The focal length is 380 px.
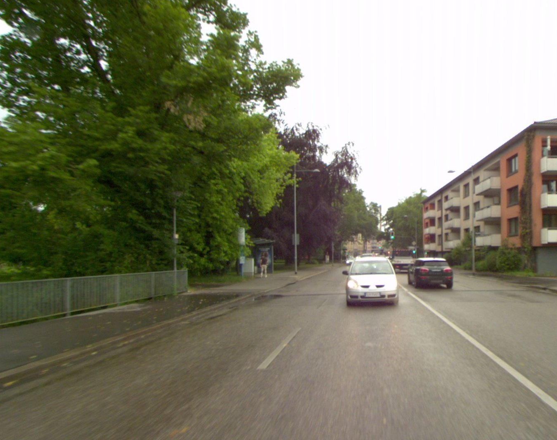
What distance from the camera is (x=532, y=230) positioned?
26.3 meters

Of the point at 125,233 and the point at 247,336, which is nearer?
the point at 247,336

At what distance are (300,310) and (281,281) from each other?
13565mm

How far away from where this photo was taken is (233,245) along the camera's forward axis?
25684mm

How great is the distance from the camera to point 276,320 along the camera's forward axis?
1010 centimetres

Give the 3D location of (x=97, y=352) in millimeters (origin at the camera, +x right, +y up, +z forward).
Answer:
(-3132, -2410, 7500)

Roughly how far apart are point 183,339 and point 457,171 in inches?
1080

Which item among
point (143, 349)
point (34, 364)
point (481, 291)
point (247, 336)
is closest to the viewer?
point (34, 364)

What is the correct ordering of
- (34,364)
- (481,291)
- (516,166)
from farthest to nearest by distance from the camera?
(516,166) → (481,291) → (34,364)

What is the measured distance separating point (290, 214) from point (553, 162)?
24233mm

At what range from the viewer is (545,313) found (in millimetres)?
9091

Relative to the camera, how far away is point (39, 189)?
1168 centimetres

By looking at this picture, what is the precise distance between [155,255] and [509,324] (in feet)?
48.0

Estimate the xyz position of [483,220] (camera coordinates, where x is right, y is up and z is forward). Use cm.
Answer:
(2123, 18, 3579)

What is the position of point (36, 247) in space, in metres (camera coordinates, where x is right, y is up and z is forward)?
(-9.29, -1.22, 17.70)

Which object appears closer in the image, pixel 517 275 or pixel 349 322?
pixel 349 322

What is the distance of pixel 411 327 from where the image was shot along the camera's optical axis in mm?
8055

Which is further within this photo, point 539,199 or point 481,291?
point 539,199

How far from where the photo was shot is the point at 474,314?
9.34 m

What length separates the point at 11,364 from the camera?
695cm

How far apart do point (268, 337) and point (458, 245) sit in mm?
43498

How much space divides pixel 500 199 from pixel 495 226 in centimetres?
277

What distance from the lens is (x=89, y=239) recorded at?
18.4m
